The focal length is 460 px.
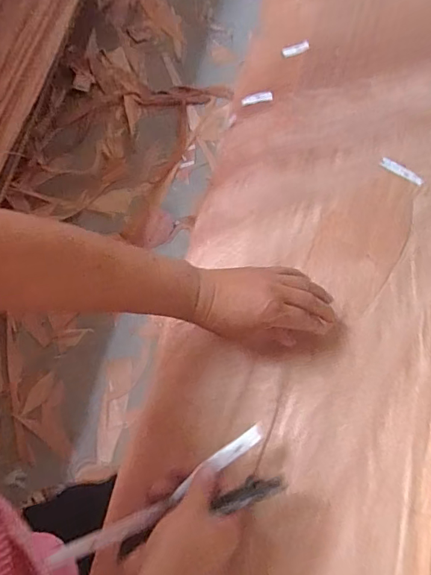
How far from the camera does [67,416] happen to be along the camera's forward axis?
1.23 m

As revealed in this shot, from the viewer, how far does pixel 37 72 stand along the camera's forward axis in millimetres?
1240

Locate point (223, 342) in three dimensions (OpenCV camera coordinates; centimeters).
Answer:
(0.8, 5.7, 47.5)

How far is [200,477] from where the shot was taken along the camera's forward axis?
39.6 cm

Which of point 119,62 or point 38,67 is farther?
point 119,62

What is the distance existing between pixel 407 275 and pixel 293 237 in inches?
5.17

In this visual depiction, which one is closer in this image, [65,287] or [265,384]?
[65,287]

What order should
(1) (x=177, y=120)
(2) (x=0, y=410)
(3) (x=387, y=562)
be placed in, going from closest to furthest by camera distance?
(3) (x=387, y=562), (2) (x=0, y=410), (1) (x=177, y=120)

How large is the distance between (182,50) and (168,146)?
51.4cm

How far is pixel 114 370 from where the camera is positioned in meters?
1.29

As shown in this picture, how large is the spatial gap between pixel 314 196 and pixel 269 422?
0.27 m

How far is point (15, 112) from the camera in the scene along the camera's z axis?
3.872 feet

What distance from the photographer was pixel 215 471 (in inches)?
15.66

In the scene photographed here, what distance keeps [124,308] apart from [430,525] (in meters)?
0.33

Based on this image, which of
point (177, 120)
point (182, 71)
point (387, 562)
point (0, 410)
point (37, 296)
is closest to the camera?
point (37, 296)

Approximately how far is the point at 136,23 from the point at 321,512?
73.69 inches

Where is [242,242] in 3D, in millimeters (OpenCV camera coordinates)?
(32, -52, 527)

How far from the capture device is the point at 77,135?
1585 millimetres

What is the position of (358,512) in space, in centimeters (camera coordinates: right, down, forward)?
(13.0, 20.5, 41.6)

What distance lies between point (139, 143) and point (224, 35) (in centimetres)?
72.3

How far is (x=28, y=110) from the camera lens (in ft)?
4.11

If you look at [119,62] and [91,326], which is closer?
[91,326]

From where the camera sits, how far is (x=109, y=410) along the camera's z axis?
1246 millimetres
